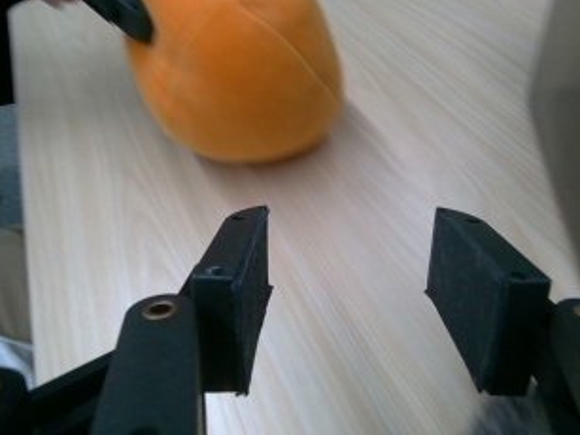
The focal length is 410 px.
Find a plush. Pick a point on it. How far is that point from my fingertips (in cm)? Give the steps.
Where the fingertips would meet: at (341, 239), depth: about 11.2 cm
Plush: at (235, 69), depth: about 19.3 cm
Forward = object depth - fingertip depth = 19.3 - 11.2 = 8.1 cm
Right of the fingertips: about -4.4 cm
Down from the fingertips: about -7.4 cm
Total distance = sqrt(forward^2 + right^2 + down^2) = sqrt(8.1^2 + (-4.4)^2 + (-7.4)^2) = 11.8 cm
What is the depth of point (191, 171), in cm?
27.9
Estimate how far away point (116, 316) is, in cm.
21.6
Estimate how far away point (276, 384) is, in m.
0.187
